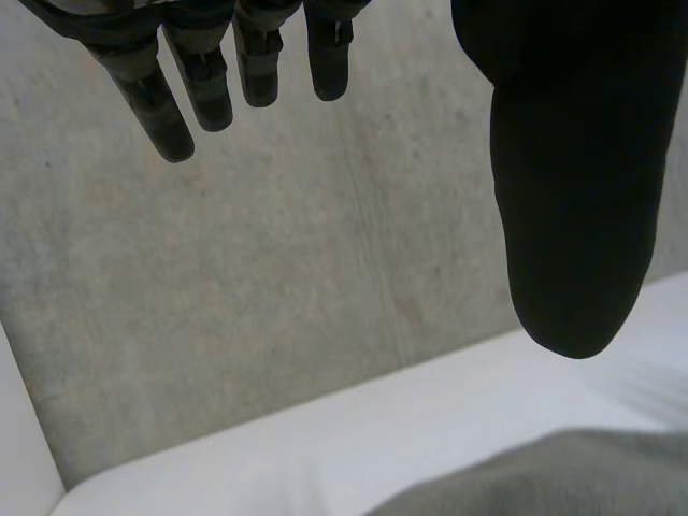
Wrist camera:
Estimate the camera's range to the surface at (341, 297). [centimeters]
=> Approximately 71.0 centimeters.
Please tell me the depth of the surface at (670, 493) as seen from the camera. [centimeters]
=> Approximately 37.6 centimeters.
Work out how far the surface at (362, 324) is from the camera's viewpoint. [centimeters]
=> Approximately 72.1 centimeters.
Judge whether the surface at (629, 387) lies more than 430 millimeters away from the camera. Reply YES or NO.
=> YES.
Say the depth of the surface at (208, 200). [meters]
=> Approximately 0.654 meters.
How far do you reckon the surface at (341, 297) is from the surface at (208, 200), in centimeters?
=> Approximately 26.4 centimeters.
